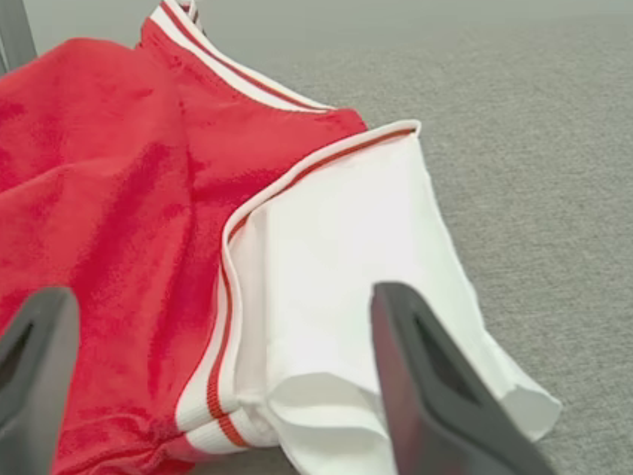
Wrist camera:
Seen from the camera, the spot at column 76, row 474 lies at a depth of 19.5 centimetres.
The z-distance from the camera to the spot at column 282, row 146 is 30.1 centimetres.
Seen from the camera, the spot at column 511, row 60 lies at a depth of 44.3 centimetres.
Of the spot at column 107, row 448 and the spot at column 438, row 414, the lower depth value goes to the spot at column 438, row 414.
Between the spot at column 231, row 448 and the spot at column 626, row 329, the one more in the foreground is the spot at column 231, row 448.
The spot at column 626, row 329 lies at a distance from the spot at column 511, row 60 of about 22.0 centimetres.
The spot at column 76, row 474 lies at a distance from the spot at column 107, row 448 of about 1.1 centimetres.
